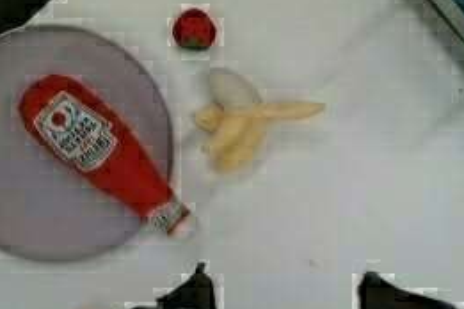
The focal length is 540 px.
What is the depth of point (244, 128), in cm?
56.3
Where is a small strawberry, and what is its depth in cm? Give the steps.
Location: (194, 31)
Edges: (180, 16), (209, 45)
Size in the image = √((209 − 180)² + (45 − 16)²) = 41 px
Physical size ≈ 4.3 cm
Distance from the camera = focal length × physical size ÷ size in the image = 540 × 4.3 ÷ 41 = 56.6 cm
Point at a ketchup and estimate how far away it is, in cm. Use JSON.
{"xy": [79, 128], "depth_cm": 51.6}
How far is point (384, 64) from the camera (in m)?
0.58
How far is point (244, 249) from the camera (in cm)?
58.3
